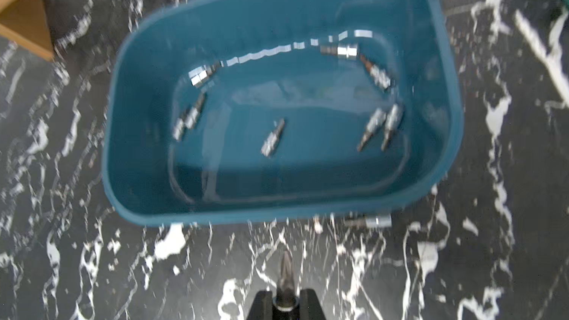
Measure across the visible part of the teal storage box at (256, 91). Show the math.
True size ~ 24.6 cm
Edge pixels: (109, 103), (456, 75)
Apparent size = sqrt((456 - 109)**2 + (103 - 75)**2) = 348 px
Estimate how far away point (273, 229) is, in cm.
21.6
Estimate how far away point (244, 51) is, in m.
0.250
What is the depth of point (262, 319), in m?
0.076
